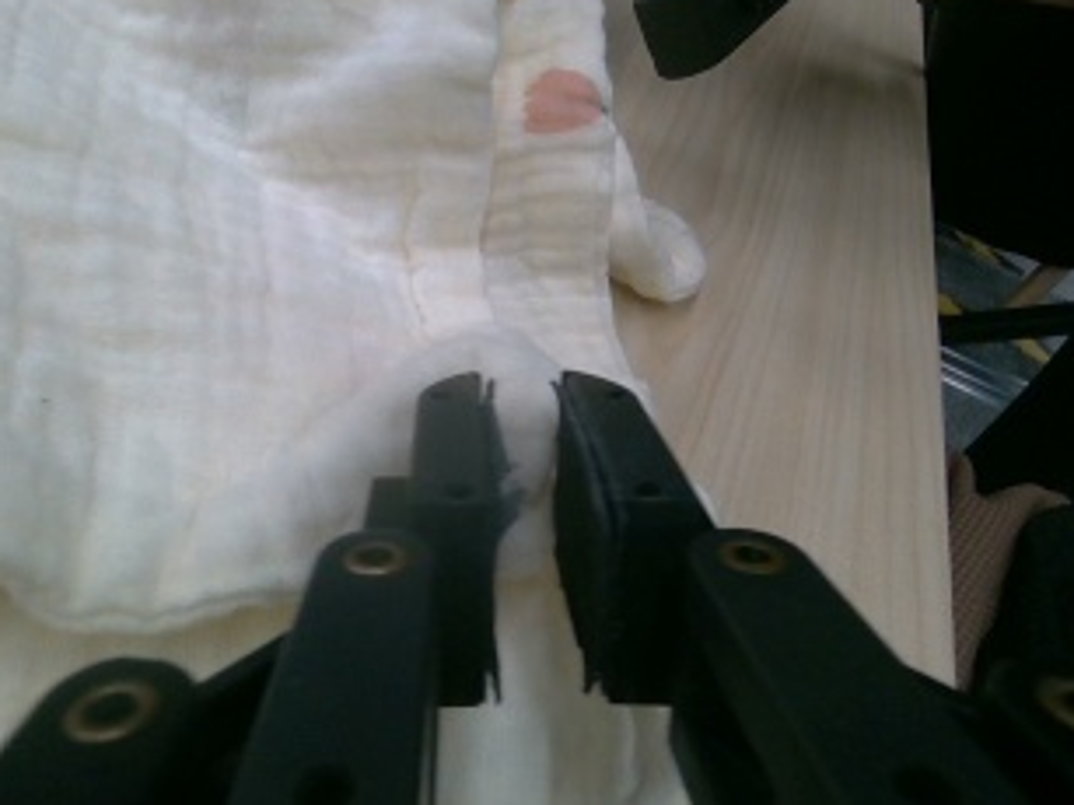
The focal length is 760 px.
Suppose I mirror this picture across its horizontal axis. Would the cloth at column 204, row 204 then appear on the right or left?

left

Does the cloth at column 204, row 204 come before or after the image centre in a left-to-right scan?

before

